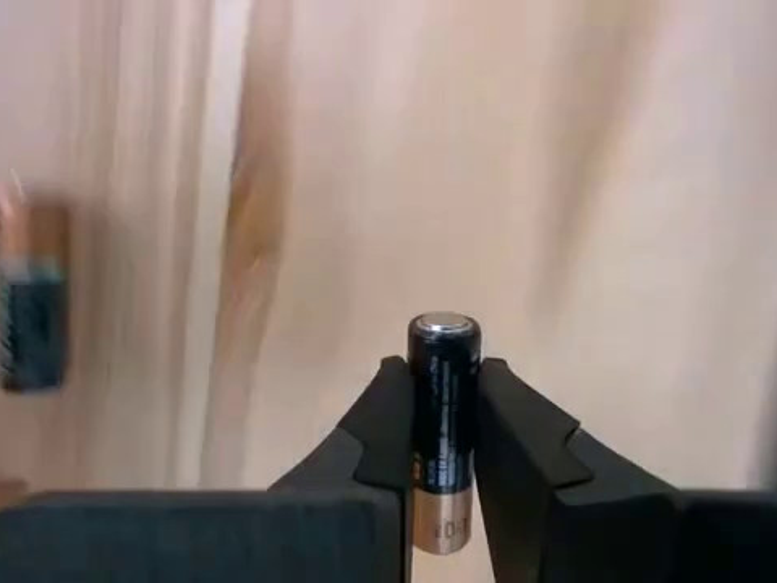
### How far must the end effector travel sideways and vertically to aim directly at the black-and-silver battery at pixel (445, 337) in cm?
0.2 cm left / 1.6 cm up

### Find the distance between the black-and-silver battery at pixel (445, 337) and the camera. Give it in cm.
9.4 cm

